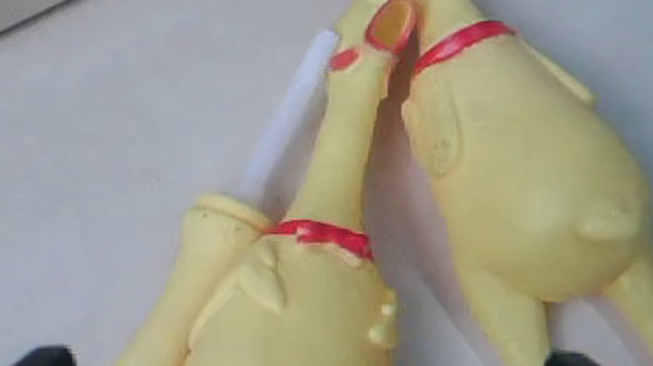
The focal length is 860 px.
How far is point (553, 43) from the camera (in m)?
0.463
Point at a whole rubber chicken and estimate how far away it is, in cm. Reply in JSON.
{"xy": [542, 192], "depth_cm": 34.7}
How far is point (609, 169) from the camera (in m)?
0.349
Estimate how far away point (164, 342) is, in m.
0.355
